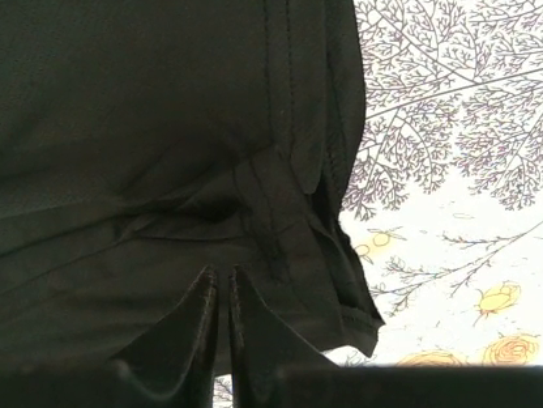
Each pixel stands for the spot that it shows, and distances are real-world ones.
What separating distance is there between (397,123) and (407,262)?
0.065m

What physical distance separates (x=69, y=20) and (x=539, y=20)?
148 mm

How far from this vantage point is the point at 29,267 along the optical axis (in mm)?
197

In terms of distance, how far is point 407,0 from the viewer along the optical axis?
163 millimetres

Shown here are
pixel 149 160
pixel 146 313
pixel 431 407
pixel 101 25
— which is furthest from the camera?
pixel 146 313

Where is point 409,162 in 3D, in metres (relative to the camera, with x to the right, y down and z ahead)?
(0.051, -0.015, 0.195)

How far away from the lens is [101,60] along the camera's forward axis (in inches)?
6.26

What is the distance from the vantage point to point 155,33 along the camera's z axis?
0.512ft

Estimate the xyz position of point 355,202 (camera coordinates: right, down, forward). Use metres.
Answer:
(0.032, -0.001, 0.202)

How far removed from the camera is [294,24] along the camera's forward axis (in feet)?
0.514

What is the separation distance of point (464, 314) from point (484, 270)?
0.026m

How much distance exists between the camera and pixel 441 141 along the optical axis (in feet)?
0.628

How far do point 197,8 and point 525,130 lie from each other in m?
0.124

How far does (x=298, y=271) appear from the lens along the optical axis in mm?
190

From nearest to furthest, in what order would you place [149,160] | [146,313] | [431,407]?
1. [431,407]
2. [149,160]
3. [146,313]

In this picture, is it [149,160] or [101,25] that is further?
[149,160]

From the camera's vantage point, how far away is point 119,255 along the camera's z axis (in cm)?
19.5

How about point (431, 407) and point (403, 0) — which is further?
point (403, 0)

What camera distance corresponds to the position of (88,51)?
157mm

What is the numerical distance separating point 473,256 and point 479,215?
2.1 cm

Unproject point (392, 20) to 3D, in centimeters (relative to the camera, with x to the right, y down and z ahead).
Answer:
(3.8, -5.8, 16.6)

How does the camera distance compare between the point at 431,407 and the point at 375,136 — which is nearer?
the point at 431,407
